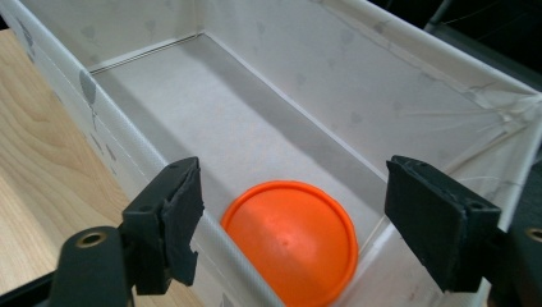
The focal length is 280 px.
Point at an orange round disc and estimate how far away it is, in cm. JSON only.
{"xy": [290, 241], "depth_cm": 31.2}
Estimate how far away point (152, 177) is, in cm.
14.0
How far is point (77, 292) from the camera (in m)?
0.048
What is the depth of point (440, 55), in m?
0.263
